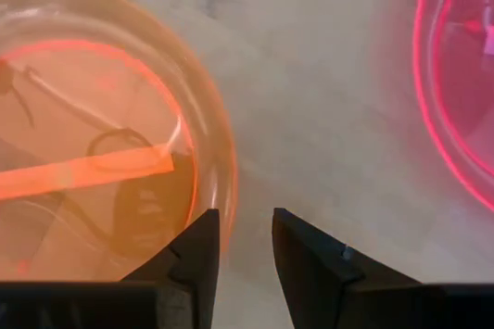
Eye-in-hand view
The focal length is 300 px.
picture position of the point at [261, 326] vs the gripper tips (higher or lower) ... Lower
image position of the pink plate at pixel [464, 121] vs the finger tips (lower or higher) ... Higher
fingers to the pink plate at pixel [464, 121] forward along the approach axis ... 31 mm
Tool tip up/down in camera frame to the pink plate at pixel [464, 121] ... Up
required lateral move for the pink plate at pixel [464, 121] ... Right
